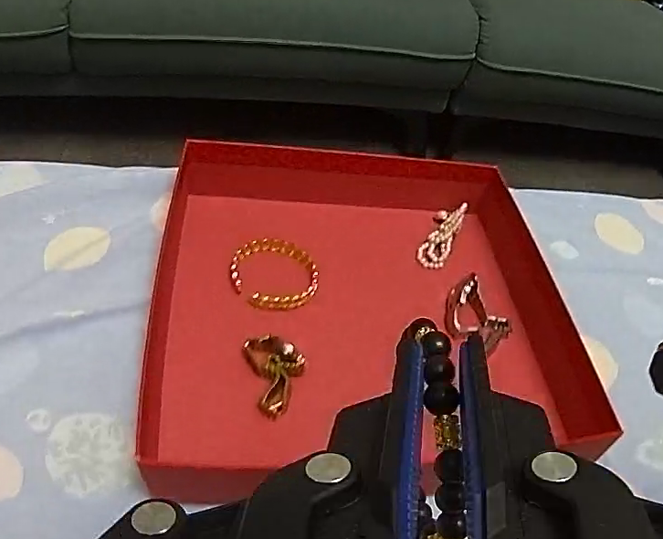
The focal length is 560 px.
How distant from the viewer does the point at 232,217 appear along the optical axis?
408mm

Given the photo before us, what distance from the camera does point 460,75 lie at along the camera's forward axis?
952 mm

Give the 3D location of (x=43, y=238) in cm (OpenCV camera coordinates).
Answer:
(-20.6, -1.7, 36.5)

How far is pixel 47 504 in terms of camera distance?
0.798 ft

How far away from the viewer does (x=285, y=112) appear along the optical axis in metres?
1.239

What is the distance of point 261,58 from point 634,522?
89.2 centimetres

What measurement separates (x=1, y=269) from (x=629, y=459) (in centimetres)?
42.4

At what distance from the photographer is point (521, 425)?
8.9 cm

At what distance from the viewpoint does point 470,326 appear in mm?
359

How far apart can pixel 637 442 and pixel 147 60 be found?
848mm

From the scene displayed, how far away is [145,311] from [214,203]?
109 mm

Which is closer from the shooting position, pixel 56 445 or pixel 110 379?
pixel 56 445

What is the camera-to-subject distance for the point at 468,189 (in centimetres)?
43.3

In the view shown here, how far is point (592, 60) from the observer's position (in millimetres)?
936

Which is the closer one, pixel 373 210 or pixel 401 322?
pixel 401 322

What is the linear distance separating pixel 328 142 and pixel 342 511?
3.787 ft

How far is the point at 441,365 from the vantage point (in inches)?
4.75

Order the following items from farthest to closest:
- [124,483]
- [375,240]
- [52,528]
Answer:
[375,240], [124,483], [52,528]

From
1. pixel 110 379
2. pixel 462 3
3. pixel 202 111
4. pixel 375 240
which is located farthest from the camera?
pixel 202 111

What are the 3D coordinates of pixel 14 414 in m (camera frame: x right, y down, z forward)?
(-0.180, 0.082, 0.273)

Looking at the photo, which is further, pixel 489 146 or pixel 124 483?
pixel 489 146

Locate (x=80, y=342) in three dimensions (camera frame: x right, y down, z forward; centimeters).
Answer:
(-15.1, 4.5, 31.4)
